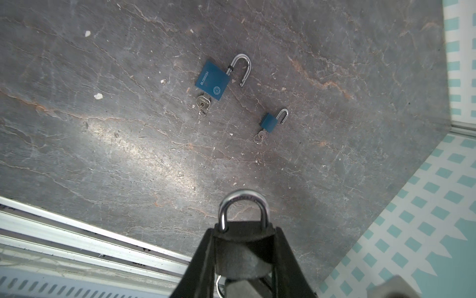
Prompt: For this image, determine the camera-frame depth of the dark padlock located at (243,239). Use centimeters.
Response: about 8.3 cm

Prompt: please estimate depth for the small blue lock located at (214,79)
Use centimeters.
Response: about 22.1 cm

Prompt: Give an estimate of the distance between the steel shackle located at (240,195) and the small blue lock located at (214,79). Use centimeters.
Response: about 17.2 cm

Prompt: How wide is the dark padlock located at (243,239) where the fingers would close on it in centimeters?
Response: about 3.2 cm

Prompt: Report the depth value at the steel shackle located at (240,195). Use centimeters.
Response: about 9.1 cm

